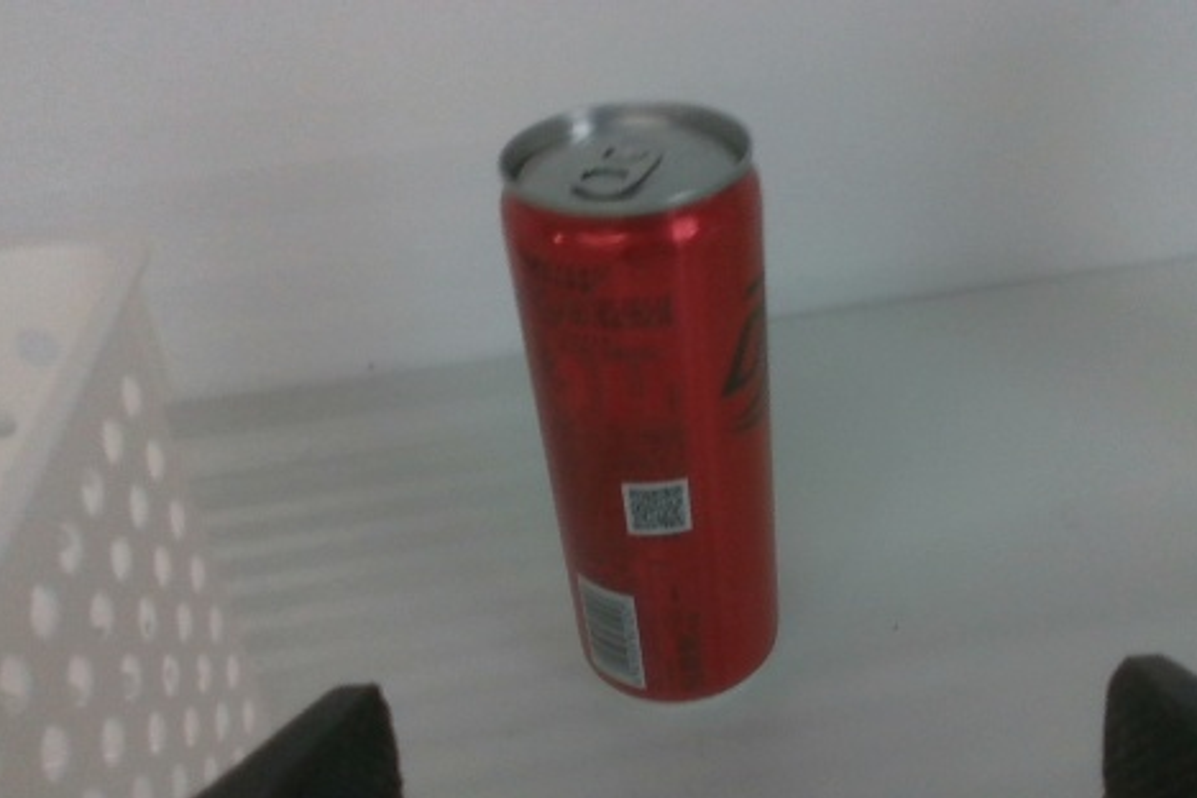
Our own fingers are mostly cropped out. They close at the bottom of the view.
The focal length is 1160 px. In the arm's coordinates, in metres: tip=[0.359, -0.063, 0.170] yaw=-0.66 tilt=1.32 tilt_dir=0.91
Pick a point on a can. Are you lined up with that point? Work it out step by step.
Can: at (650, 402)
Going straight down, the gripper lands: below the picture
Error right in the picture ≈ -0.017 m
Error up in the picture ≈ 0.122 m
Picture right, in the arm's axes = (cos(yaw), sin(yaw)) = (cos(-0.66), sin(-0.66)) = (0.790, -0.613)
Picture up, in the arm's axes = (-sin(yaw), cos(yaw)) = (0.613, 0.790)
Move = error right × picture right + error up × picture up = -0.017 × (0.790, -0.613) + 0.122 × (0.613, 0.790) = (0.061, 0.107) m
Target = tip + move = (0.359, -0.063) + (0.061, 0.107) = (0.420, 0.044) m
Distance to move = √(0.061² + 0.107²) = 0.123 m
Lined up (within 0.02 m)? 0.123 ≥ 0.02, so no
